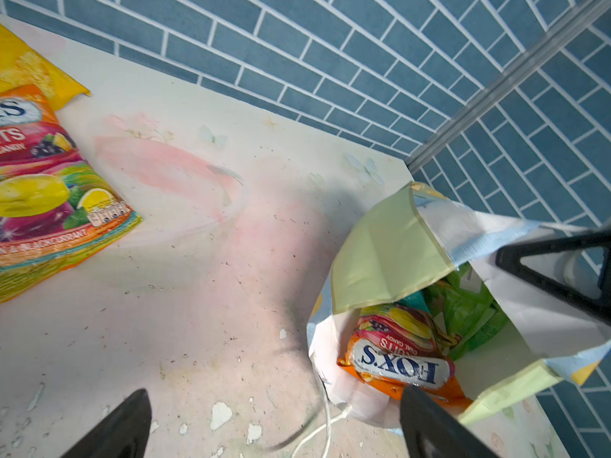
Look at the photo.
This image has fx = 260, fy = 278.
[INFO] the green packet at (468, 309) depth (from camera): 33.1cm
[INFO] the surface at (154, 205) camera distance: 27.7cm
[INFO] which nearer the surface at (107, 334) or the surface at (400, 338): the surface at (107, 334)
[INFO] farther from lens, the surface at (438, 275) or the surface at (546, 174): the surface at (546, 174)
[INFO] depth at the surface at (52, 368): 16.1cm
